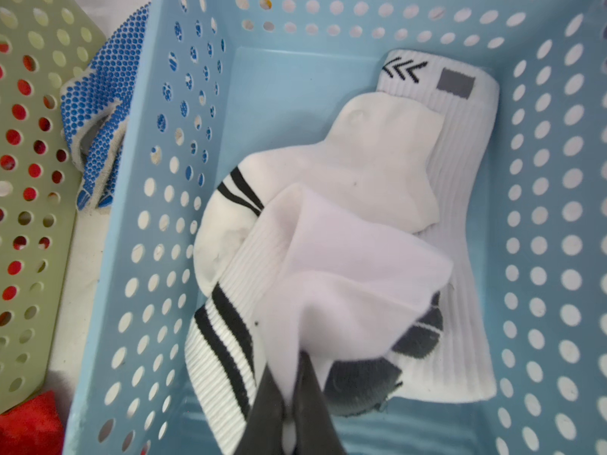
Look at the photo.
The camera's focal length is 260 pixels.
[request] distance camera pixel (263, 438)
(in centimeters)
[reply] 5.6 cm
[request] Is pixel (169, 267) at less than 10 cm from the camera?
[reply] nope
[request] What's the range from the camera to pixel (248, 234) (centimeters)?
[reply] 13.6 cm
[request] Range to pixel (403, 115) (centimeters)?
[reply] 16.8 cm
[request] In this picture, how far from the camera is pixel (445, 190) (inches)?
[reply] 6.6 in
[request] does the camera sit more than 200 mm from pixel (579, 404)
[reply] nope
